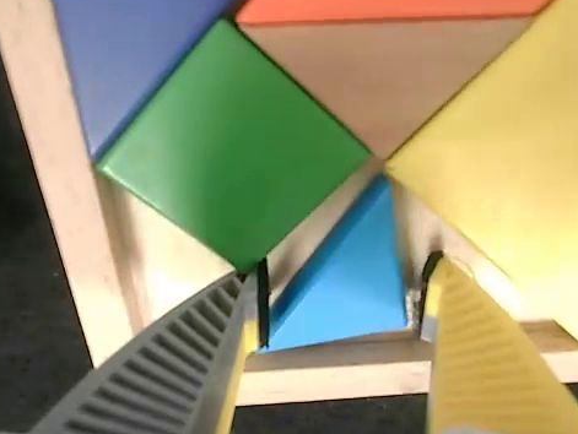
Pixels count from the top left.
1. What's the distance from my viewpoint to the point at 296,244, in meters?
~0.127 meters
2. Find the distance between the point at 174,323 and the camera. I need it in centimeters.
~10.3 centimeters
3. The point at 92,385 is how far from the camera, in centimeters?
~8.9 centimeters
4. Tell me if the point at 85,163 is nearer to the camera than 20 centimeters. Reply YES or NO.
YES
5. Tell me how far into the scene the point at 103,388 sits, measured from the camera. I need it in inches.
~3.5 inches
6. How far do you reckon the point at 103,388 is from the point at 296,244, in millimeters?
~53 millimeters
